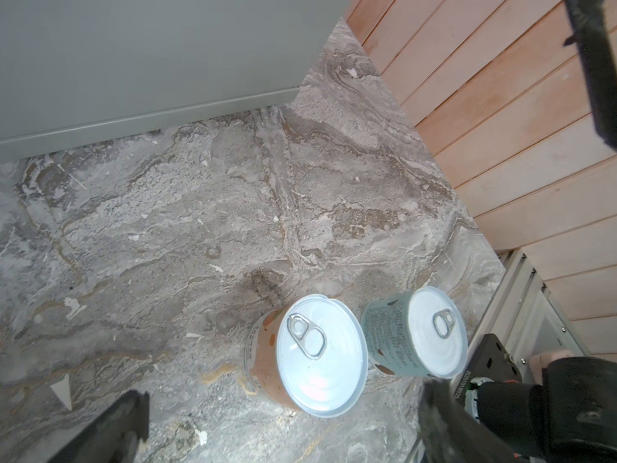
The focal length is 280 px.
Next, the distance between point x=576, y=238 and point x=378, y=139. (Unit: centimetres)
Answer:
Roughly 35.4 centimetres in a straight line.
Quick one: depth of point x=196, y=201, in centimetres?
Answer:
Roughly 24.6 centimetres.
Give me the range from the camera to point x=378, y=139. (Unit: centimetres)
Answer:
I'd say 43.4 centimetres.
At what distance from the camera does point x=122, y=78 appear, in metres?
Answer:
Around 0.186 metres.
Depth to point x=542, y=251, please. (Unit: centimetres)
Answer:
About 52.5 centimetres.
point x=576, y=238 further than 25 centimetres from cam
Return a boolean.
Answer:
true
